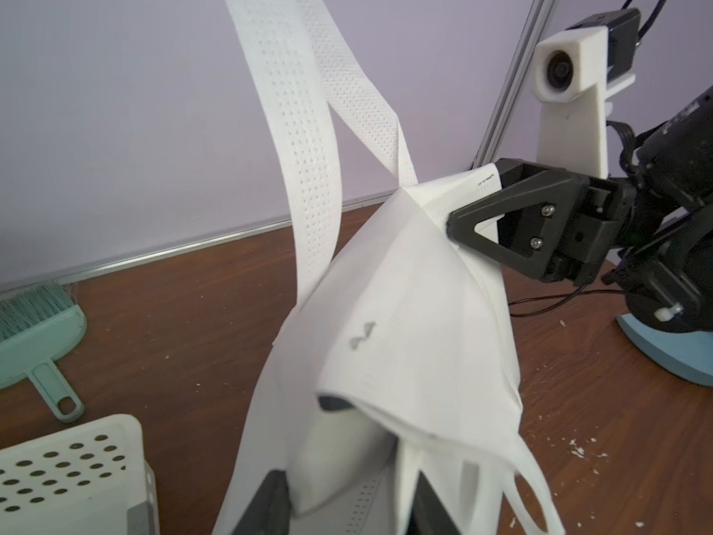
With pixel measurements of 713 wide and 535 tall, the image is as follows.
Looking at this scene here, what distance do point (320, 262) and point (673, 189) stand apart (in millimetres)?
250

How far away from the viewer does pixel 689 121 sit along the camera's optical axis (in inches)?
8.62

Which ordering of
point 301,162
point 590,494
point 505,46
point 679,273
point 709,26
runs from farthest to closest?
point 505,46 > point 709,26 > point 590,494 > point 679,273 > point 301,162

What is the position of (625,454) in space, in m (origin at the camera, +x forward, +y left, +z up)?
(0.340, -0.285, -0.186)

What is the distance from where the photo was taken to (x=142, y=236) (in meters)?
0.472

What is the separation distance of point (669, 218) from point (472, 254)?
0.159m

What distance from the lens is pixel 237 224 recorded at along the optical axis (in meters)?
0.552

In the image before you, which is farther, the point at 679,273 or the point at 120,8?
the point at 120,8

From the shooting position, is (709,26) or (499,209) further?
(709,26)

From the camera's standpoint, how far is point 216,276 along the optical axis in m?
0.452

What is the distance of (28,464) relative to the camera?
0.202 meters

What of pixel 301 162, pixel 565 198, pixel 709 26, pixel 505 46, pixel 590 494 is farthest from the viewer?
pixel 505 46

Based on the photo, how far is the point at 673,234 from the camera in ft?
0.760

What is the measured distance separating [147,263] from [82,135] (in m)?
0.161

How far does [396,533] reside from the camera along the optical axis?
0.063m

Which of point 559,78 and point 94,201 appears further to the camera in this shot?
point 94,201

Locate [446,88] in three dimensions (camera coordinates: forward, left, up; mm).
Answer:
(648, -172, 317)

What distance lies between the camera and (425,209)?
0.600ft

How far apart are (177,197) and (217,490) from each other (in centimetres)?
37.6

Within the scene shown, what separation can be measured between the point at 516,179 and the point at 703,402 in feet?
1.377

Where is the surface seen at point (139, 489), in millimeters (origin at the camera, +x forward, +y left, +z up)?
(192, 138, -132)

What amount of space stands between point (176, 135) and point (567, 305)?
0.603 metres

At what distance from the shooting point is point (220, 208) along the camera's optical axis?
1.710 ft
